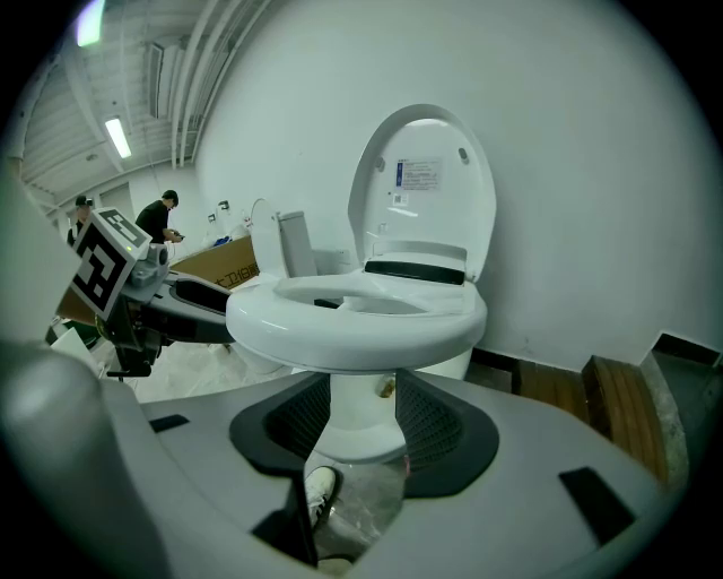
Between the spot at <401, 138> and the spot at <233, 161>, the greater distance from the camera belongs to the spot at <233, 161>.
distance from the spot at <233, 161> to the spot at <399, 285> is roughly 211.7cm
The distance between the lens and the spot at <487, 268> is 52.5cm.
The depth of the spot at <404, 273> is 47.8cm.
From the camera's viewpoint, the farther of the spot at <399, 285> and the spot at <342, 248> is the spot at <342, 248>.
